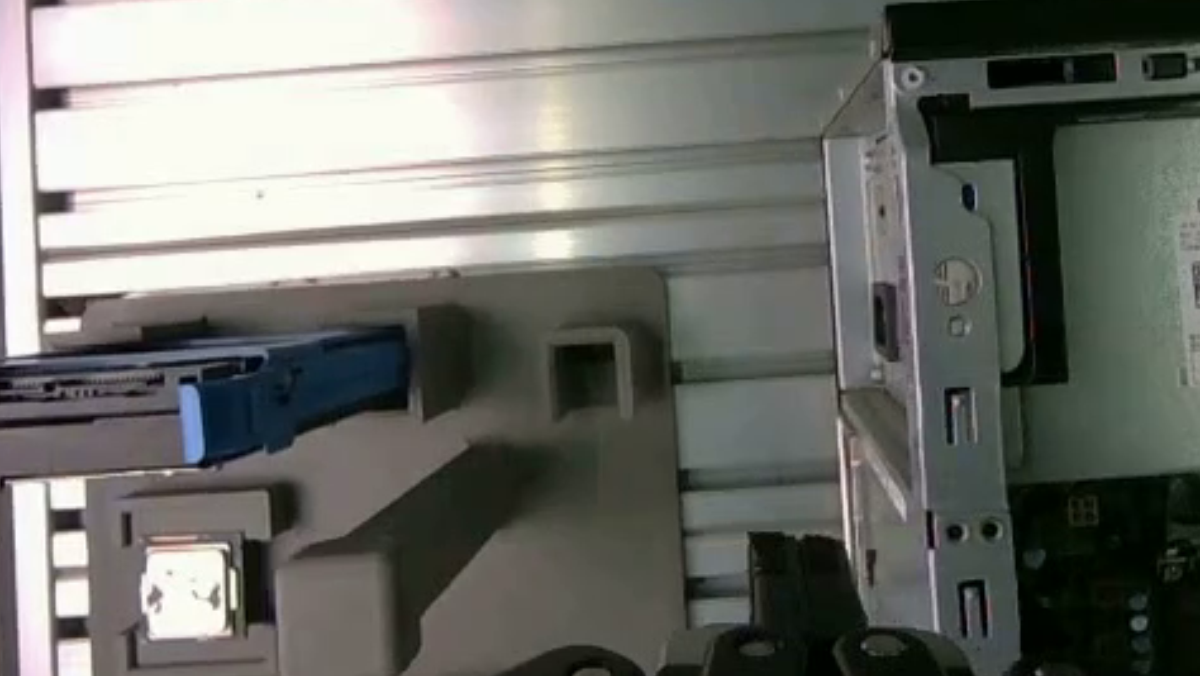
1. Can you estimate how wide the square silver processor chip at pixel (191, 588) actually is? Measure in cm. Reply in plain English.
The square silver processor chip at pixel (191, 588) has a width of 3.4 cm.
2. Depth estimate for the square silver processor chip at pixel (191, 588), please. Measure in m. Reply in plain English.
Seen from the camera, the square silver processor chip at pixel (191, 588) lies at a depth of 0.351 m.
